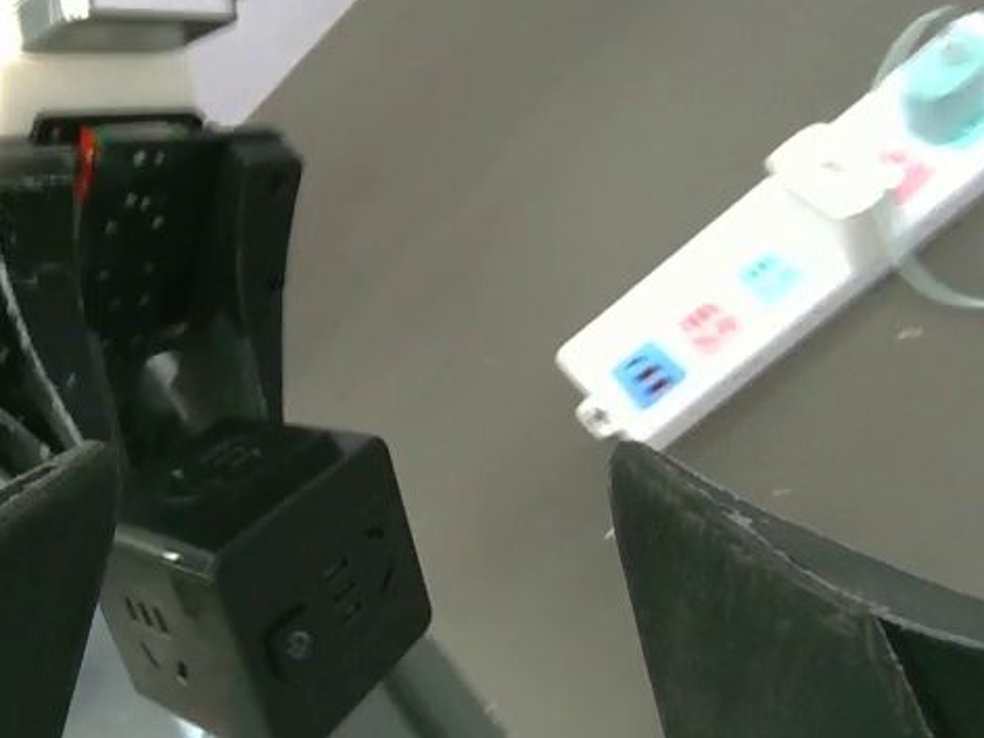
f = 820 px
**Question:** If someone meant to list the power strip at x=763, y=287 and the cube at x=270, y=601 from left to right but mistakenly went right to left, which would they name first, the power strip at x=763, y=287 or the cube at x=270, y=601?
**Answer:** the power strip

**Question:** Which of the cube at x=270, y=601 or the power strip at x=763, y=287 could the wrist camera touch with a shorter straight move?
**Answer:** the cube

**Question:** If the gripper visits the small white block at x=832, y=174 and then comes home, is the outward part of the trip rightward as seen from the wrist camera?
**Answer:** yes

**Question:** If this photo were rotated 180 degrees, which side of the cube at x=270, y=601 would the power strip at x=763, y=287 be on: right or left?
**Answer:** left

**Question:** Would the small white block at x=832, y=174 appear on the left or right if this photo were shown unmirrored?
**Answer:** right

